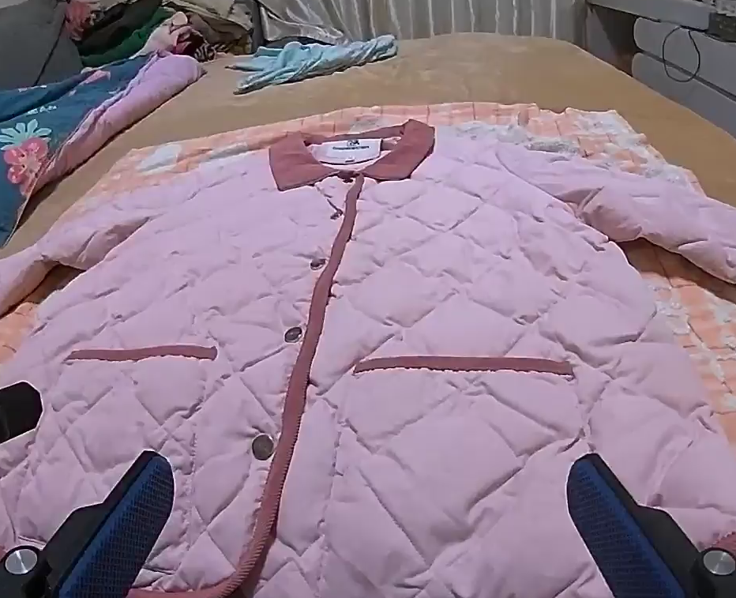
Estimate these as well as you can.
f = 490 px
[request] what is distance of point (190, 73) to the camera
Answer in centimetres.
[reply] 149.6 cm
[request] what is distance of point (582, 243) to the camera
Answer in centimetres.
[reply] 40.1 cm
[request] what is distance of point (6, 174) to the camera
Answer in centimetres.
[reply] 72.5 cm
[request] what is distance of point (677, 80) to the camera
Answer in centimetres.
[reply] 159.4 cm
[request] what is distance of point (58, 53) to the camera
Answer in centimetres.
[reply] 167.7 cm
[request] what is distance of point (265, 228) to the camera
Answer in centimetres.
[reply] 51.2 cm
